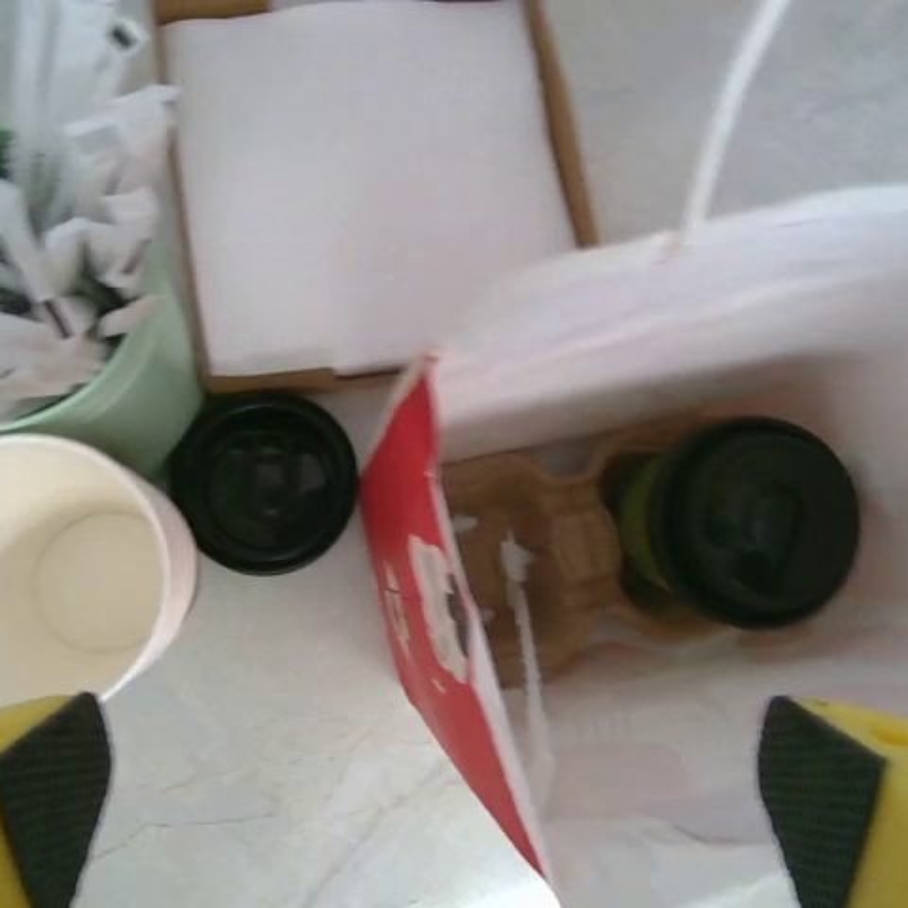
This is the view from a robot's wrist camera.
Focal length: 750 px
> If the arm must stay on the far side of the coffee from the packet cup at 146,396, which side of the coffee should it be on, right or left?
Right
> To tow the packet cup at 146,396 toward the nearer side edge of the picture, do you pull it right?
No
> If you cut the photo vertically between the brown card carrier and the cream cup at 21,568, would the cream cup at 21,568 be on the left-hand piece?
Yes
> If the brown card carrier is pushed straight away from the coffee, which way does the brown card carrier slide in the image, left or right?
Left
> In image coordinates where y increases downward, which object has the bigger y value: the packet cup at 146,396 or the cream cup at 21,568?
The cream cup
